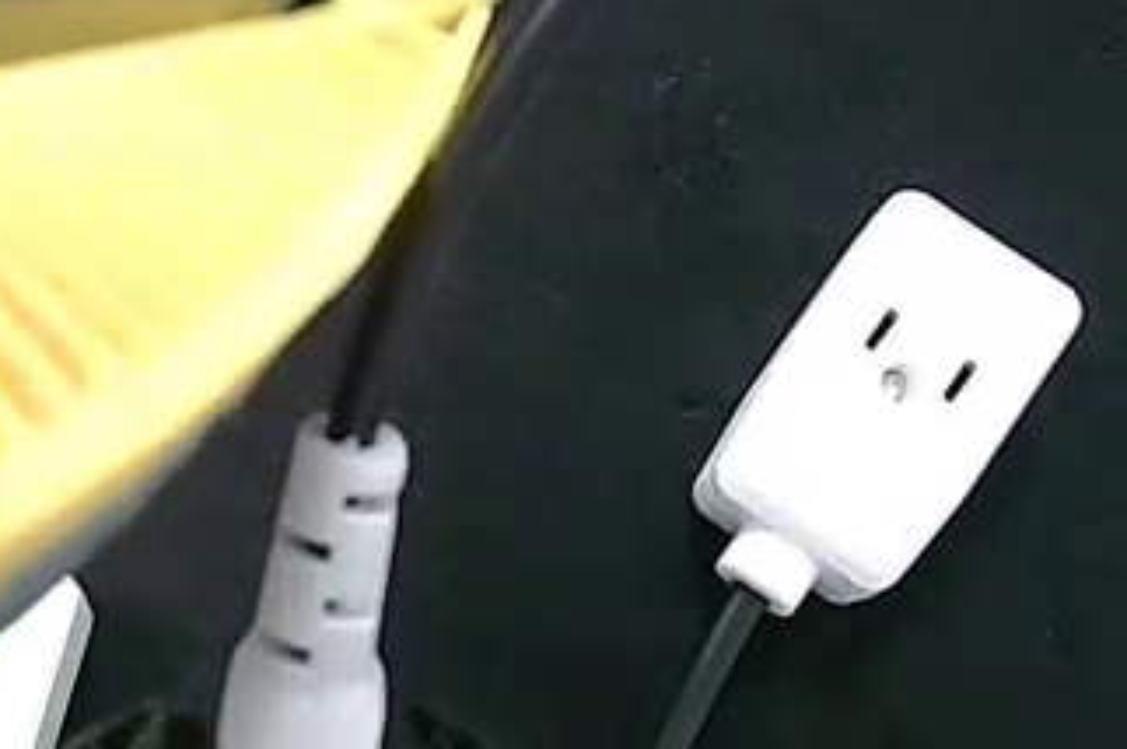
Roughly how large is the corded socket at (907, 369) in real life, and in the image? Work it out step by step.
Actual size ≈ 5.7 cm
Opposite edges: (754, 589), (999, 239)
Size in pixels = √((999 − 754)² + (589 − 239)²) = 427 px
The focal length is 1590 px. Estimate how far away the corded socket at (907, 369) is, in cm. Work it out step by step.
Depth = focal length × actual size ÷ size in pixels = 1590 × 5.7 ÷ 427 = 21.2 cm
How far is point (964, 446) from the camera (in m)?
0.202
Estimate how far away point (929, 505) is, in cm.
20.1
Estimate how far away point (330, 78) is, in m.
0.101
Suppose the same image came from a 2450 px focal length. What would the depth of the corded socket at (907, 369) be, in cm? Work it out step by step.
Depth = focal length × actual size ÷ size in pixels = 2450 × 5.7 ÷ 427 = 32.7 cm
